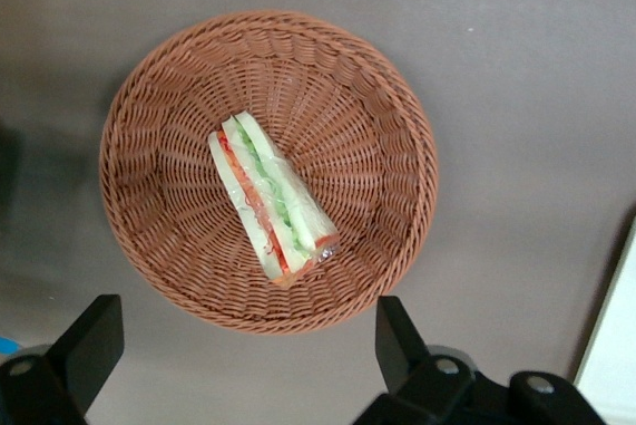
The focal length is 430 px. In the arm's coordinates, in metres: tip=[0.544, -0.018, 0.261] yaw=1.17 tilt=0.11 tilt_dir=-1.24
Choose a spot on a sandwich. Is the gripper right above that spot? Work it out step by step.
Sandwich: at (271, 213)
Where the gripper would land: (287, 171)
Offset right in the picture ≈ -0.010 m
Offset up in the picture ≈ -0.024 m
Picture right, in the arm's axes = (cos(yaw), sin(yaw)) = (cos(1.17), sin(1.17)) = (0.390, 0.921)
Picture up, in the arm's axes = (-sin(yaw), cos(yaw)) = (-0.921, 0.390)
Move = offset right × picture right + offset up × picture up = -0.010 × (0.390, 0.921) + (-0.024) × (-0.921, 0.390) = (0.018, -0.019) m
Target = tip + move = (0.544, -0.018) + (0.018, -0.019) = (0.562, -0.037) m
Distance to move = √(0.018² + (-0.019)²) = 0.026 m
Lined up (within 0.02 m)? 0.026 ≥ 0.02, so no
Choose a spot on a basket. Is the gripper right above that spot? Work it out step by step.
Basket: at (170, 113)
Where the gripper would land: (287, 171)
Offset right in the picture ≈ -0.113 m
Offset up in the picture ≈ 0.040 m
Picture right, in the arm's axes = (cos(yaw), sin(yaw)) = (cos(1.17), sin(1.17)) = (0.390, 0.921)
Picture up, in the arm's axes = (-sin(yaw), cos(yaw)) = (-0.921, 0.390)
Move = offset right × picture right + offset up × picture up = -0.113 × (0.390, 0.921) + 0.040 × (-0.921, 0.390) = (-0.081, -0.088) m
Target = tip + move = (0.544, -0.018) + (-0.081, -0.088) = (0.463, -0.106) m
Distance to move = √((-0.081)² + (-0.088)²) = 0.120 m
Lined up (within 0.02 m)? 0.120 ≥ 0.02, so no
